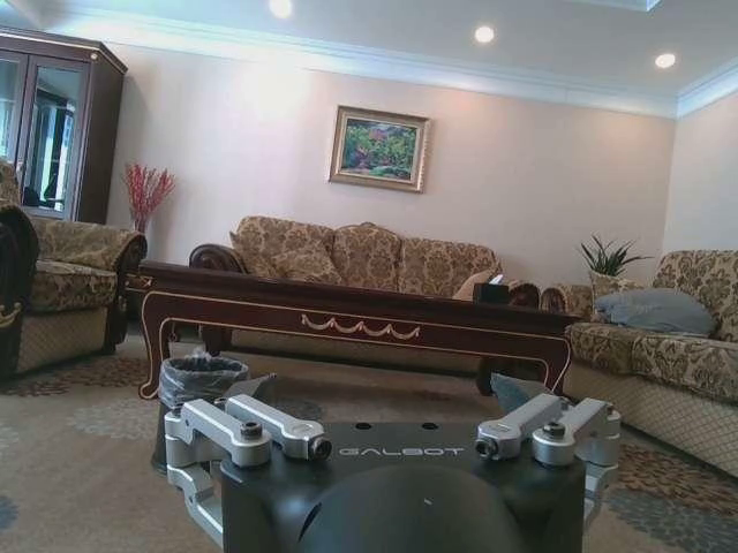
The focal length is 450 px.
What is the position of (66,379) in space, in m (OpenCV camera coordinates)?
(-1.212, 0.409, 1.824)

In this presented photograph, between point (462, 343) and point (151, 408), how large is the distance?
1.17 m

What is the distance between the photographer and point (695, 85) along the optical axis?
373.2 cm

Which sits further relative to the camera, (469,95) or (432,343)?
(469,95)

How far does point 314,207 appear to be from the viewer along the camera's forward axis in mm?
3814

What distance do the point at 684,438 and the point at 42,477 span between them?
2.06 metres

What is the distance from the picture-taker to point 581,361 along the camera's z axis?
2.35 meters

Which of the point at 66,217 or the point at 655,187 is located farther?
the point at 655,187

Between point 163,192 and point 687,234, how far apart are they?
4.32m

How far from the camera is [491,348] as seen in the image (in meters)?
1.76

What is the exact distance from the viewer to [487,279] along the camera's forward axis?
9.965 ft

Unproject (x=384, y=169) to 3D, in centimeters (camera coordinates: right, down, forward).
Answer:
(17.8, -93.1, 383.3)

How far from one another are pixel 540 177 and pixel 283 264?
2329mm

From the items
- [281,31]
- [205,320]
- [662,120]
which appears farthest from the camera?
[662,120]

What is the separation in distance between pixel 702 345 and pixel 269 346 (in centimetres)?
222.4

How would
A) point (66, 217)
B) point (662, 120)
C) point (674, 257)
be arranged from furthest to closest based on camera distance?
1. point (662, 120)
2. point (66, 217)
3. point (674, 257)

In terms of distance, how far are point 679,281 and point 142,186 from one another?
12.315 feet

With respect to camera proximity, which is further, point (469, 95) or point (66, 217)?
point (469, 95)

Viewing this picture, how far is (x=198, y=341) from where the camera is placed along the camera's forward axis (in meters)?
3.01

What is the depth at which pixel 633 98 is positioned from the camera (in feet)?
12.94

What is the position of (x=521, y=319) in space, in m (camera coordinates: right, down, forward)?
(0.615, 0.157, 1.754)

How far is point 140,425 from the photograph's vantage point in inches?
55.73

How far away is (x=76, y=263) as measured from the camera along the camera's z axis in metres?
2.19
